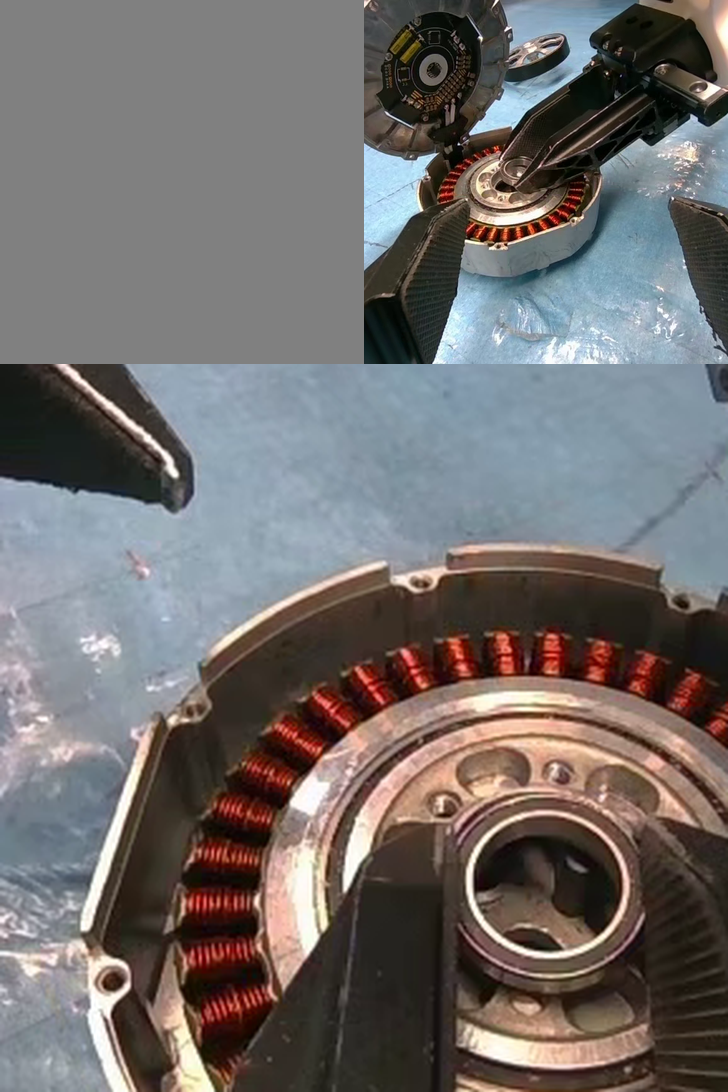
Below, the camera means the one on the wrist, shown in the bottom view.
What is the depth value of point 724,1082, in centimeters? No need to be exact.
7
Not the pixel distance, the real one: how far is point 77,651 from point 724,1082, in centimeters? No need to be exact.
13
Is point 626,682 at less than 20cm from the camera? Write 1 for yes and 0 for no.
1
